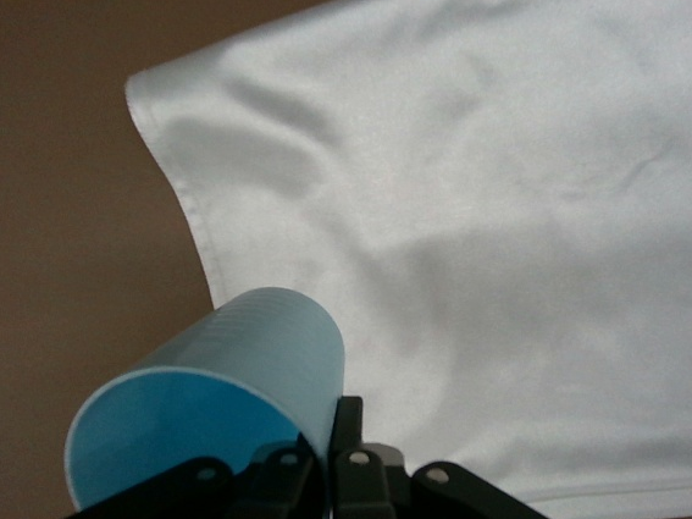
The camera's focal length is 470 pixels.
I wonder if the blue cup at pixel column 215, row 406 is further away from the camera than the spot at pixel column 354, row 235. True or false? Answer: false
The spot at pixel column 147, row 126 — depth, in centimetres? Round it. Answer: 29 centimetres from the camera.
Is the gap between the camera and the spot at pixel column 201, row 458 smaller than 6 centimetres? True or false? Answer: false
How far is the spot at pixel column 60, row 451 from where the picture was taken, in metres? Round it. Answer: Roughly 0.38 metres.
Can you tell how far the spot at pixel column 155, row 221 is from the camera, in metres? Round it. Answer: It's roughly 0.33 metres from the lens.
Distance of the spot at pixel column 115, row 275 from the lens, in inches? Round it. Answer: That's 13 inches.
